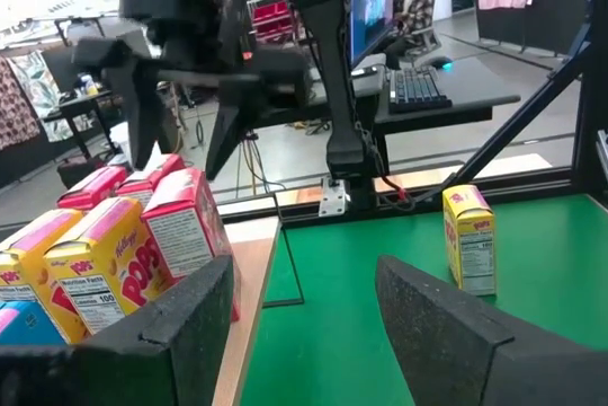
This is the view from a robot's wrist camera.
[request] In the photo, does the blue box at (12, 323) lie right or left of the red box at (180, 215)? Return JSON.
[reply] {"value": "left"}
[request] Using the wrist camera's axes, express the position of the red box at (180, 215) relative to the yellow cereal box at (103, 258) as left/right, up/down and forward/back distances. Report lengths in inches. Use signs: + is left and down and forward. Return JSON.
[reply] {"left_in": -2, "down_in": -1, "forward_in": 1}
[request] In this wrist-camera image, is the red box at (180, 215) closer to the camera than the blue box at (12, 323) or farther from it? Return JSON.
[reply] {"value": "farther"}
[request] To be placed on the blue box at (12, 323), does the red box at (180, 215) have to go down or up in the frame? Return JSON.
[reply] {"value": "down"}
